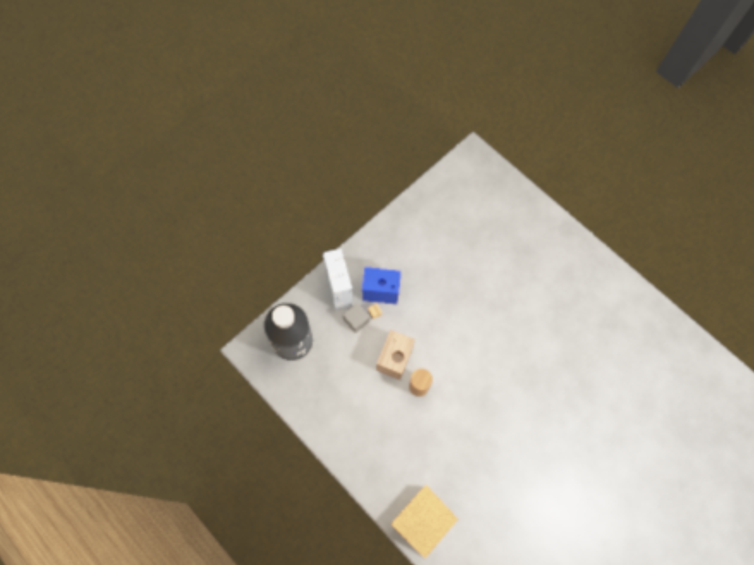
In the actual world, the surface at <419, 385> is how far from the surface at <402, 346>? 7.1 cm.
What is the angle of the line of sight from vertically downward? 20 deg.
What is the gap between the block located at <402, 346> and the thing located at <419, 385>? 1.5 cm.
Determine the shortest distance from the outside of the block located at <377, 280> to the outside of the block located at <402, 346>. 6.0 cm.
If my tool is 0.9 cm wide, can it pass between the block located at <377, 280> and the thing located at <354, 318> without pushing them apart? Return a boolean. True
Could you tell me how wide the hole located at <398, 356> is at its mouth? 2.1 cm.
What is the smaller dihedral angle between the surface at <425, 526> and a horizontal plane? 28 deg.
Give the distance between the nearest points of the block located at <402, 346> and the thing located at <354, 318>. 4.3 cm.
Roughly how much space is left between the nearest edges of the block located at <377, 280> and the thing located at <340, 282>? 1.8 cm.
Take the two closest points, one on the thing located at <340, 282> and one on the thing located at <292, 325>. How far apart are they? 5.5 cm.
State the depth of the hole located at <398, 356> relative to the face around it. 2.2 cm.
